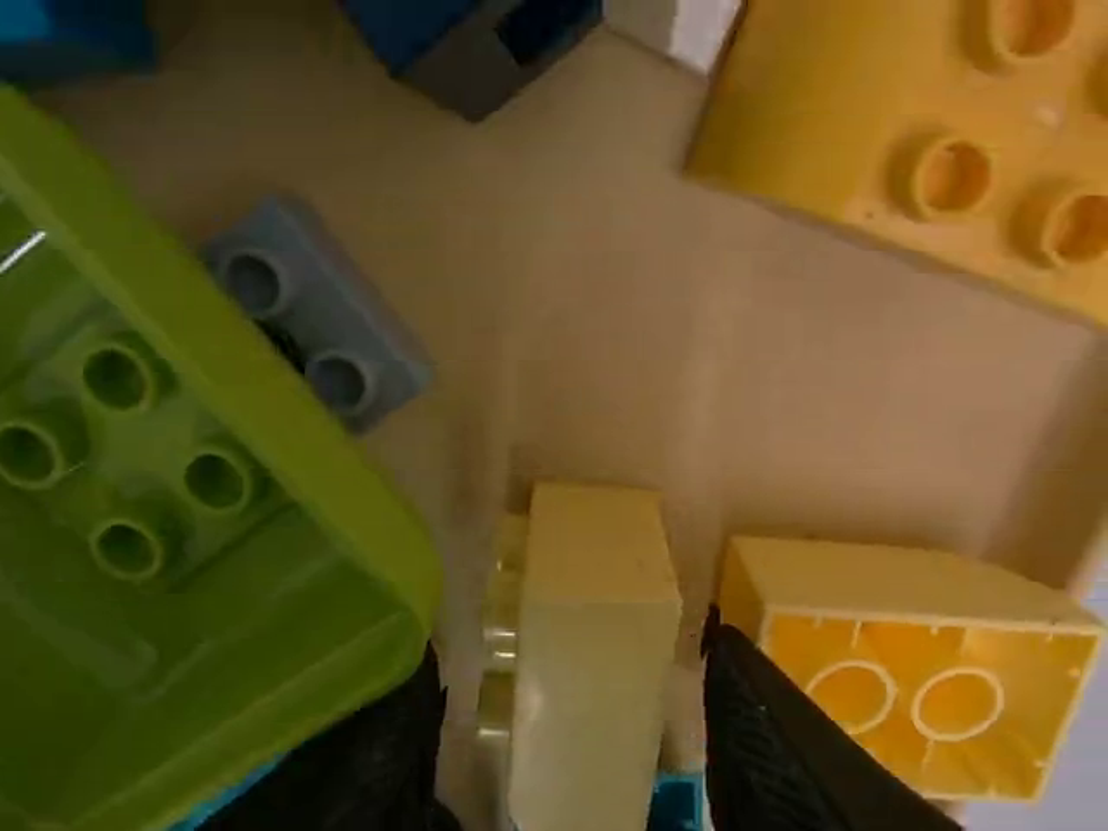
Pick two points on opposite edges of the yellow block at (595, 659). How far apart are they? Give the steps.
Physical size ≈ 2.3 cm
Endpoints: (488, 653), (668, 664)
Size in the image = √((668 - 488)² + (664 - 653)²) = 180 px
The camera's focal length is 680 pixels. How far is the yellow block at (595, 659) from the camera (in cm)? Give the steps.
Distance = focal length · physical size / size in the image = 680 · 2.3 / 180 = 8.7 cm
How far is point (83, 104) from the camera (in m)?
0.092
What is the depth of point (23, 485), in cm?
8.1
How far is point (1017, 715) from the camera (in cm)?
9.9
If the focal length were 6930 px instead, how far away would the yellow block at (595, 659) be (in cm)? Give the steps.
Distance = focal length · physical size / size in the image = 6930 · 2.3 / 180 = 88.5 cm
